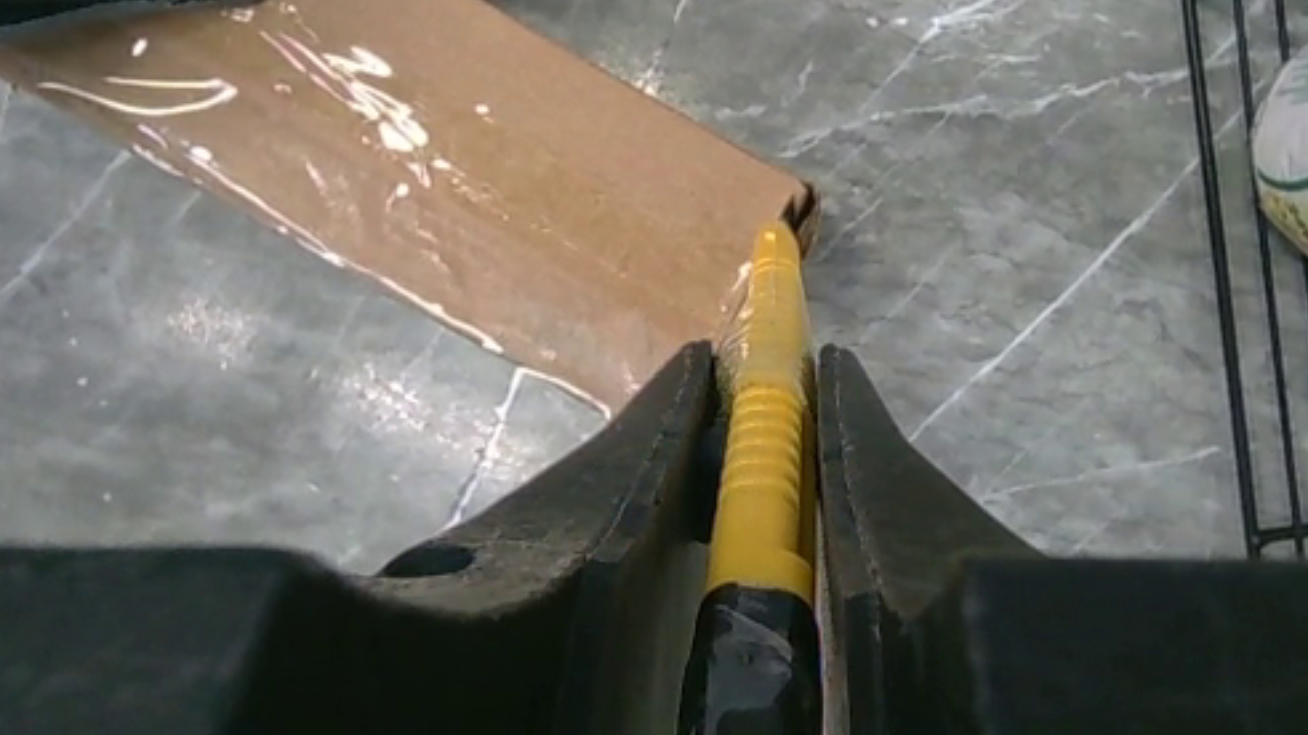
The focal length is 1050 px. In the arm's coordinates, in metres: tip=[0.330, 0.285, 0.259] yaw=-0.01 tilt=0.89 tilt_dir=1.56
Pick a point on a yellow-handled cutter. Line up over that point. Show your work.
Yellow-handled cutter: at (763, 411)
Spot straight below the gripper: (763, 374)
Error right in the image ≈ 0.001 m
Error up in the image ≈ -0.001 m
Image right, in the arm's axes = (cos(yaw), sin(yaw)) = (cos(-0.01), sin(-0.01)) = (1.000, -0.010)
Image up, in the arm's axes = (-sin(yaw), cos(yaw)) = (0.010, 1.000)
Move = error right · image right + error up · image up = 0.001 · (1.000, -0.010) + (-0.001) · (0.010, 1.000) = (0.001, -0.001) m
Goal = tip + move = (0.330, 0.285) + (0.001, -0.001) = (0.331, 0.284) m
Distance to move = √(0.001² + (-0.001)²) = 0.001 m
Lined up to begin with (within 0.02 m)? 0.001 < 0.02, so yes
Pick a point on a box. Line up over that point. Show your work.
Box: at (462, 171)
Spot straight below the gripper: (763, 374)
Error right in the image ≈ -0.062 m
Error up in the image ≈ 0.033 m
Image right, in the arm's axes = (cos(yaw), sin(yaw)) = (cos(-0.01), sin(-0.01)) = (1.000, -0.010)
Image up, in the arm's axes = (-sin(yaw), cos(yaw)) = (0.010, 1.000)
Move = error right · image right + error up · image up = -0.062 · (1.000, -0.010) + 0.033 · (0.010, 1.000) = (-0.062, 0.034) m
Goal = tip + move = (0.330, 0.285) + (-0.062, 0.034) = (0.268, 0.319) m
Distance to move = √((-0.062)² + 0.034²) = 0.071 m
Lined up to begin with (within 0.02 m)? 0.071 ≥ 0.02, so no
